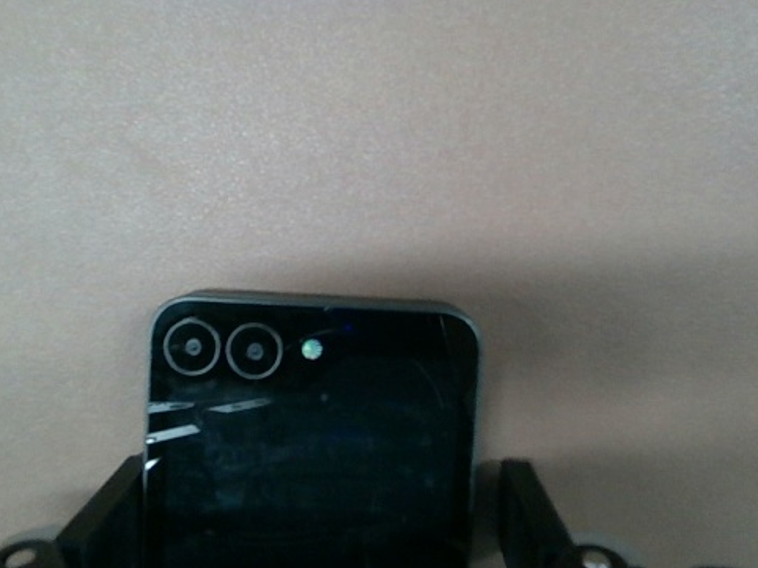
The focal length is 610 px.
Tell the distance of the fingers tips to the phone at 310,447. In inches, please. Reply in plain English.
The phone at 310,447 sits 1.6 inches from the gripper's fingertips.
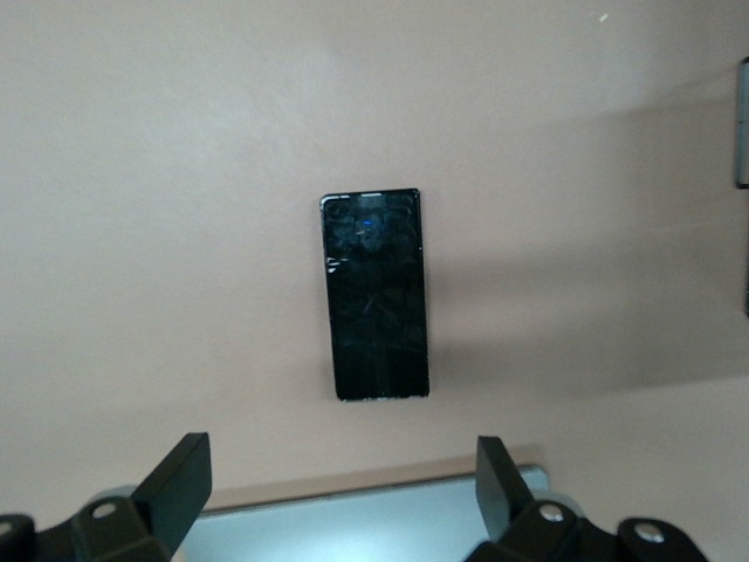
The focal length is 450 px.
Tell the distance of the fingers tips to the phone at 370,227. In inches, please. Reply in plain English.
The phone at 370,227 sits 7.5 inches from the gripper's fingertips.
